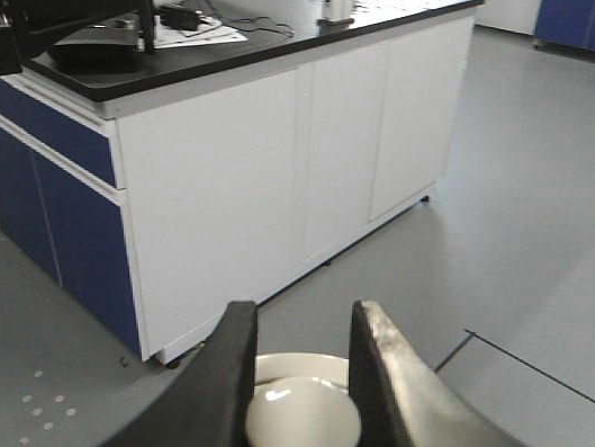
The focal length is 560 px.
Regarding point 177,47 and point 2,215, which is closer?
point 177,47

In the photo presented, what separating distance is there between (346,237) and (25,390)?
1.04 meters

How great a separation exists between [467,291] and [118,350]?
1.07 metres

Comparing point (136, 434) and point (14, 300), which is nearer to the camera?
point (136, 434)

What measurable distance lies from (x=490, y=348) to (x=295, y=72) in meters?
0.93

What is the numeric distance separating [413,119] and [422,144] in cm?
15.4

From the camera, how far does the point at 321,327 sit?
1.61 meters

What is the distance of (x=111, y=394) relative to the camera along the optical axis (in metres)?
1.38

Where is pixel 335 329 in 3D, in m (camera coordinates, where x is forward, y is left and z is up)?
(1.608, -0.110, -0.305)

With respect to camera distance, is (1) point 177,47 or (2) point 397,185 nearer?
(1) point 177,47

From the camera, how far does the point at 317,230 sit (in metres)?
1.73

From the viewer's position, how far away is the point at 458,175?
8.183 feet

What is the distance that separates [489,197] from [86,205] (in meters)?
1.67

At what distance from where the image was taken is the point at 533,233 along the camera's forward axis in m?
2.10

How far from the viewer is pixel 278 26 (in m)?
1.43

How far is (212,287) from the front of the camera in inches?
57.15

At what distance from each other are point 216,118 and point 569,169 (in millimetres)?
1978

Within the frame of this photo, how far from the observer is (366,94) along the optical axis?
63.83 inches

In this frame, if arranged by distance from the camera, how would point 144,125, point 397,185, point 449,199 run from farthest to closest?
point 449,199 > point 397,185 > point 144,125

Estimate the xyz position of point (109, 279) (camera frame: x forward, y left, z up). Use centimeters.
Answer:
(133.0, 44.6, -13.3)

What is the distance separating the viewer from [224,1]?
5.502 feet

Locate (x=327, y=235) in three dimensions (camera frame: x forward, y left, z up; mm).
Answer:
(1789, -97, -40)

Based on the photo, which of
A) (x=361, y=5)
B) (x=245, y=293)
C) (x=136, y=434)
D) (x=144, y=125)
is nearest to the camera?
(x=136, y=434)
